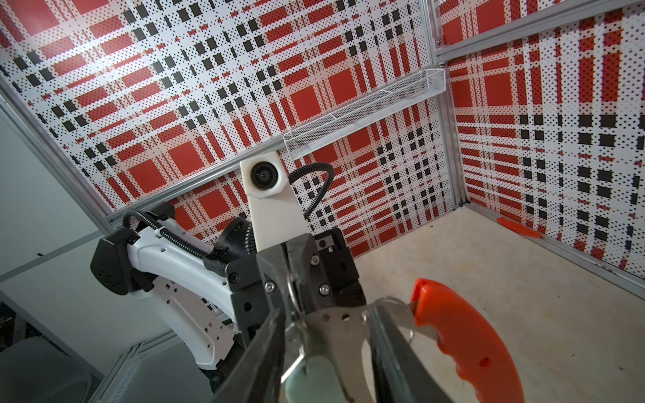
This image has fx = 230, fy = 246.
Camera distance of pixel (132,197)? 0.634 meters.
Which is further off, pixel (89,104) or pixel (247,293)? Pixel (89,104).
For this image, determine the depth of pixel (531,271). 0.500 meters.
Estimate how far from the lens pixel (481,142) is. 0.655 meters.
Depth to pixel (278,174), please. 0.185 meters.
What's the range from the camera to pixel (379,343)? 0.078 meters.
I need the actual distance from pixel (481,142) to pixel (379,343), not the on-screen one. 0.747 meters.
